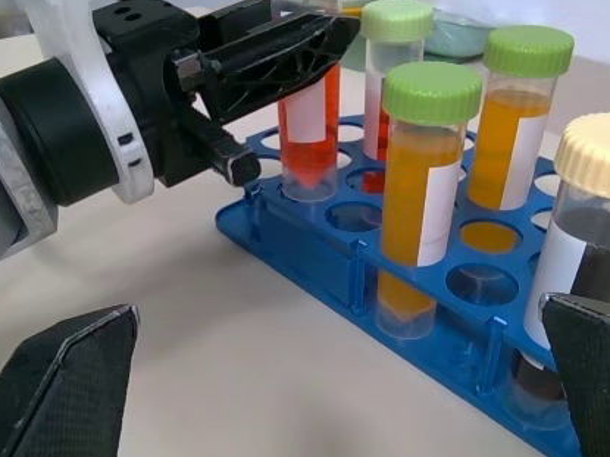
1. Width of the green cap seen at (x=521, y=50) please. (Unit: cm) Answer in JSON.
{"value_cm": 3.6}
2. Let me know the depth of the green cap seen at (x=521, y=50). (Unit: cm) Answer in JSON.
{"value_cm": 23.1}
